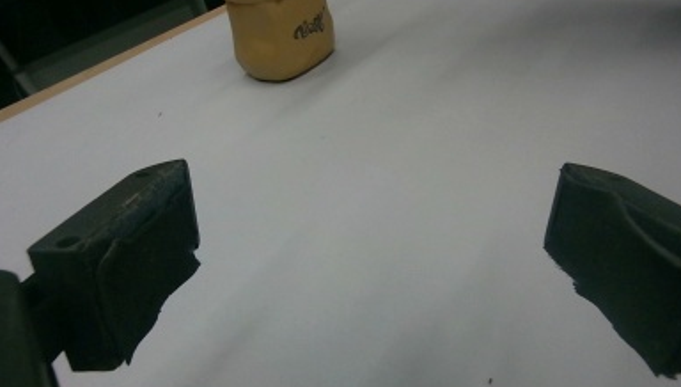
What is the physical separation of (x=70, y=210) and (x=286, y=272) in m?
0.152

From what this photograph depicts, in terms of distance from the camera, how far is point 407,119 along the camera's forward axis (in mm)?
243

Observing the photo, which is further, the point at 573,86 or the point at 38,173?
the point at 38,173

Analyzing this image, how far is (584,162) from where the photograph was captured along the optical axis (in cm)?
19.3

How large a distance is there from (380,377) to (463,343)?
3.2cm

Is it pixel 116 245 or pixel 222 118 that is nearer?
pixel 116 245

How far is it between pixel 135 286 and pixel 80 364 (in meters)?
0.016

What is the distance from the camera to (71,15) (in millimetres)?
1440

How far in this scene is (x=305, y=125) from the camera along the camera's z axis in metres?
0.257

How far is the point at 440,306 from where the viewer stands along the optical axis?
148 millimetres

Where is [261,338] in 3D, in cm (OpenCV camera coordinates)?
(-3.1, 5.6, 15.0)

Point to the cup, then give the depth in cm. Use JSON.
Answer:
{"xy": [277, 25], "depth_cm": 27.8}

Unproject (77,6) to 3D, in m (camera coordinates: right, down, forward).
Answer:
(-0.990, -0.704, 1.446)

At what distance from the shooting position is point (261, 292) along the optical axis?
0.546 ft

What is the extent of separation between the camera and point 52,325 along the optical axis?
0.214 ft

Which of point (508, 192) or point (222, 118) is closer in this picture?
point (508, 192)

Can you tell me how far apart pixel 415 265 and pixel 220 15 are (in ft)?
1.445

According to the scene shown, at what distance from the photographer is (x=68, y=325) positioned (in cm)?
6.7
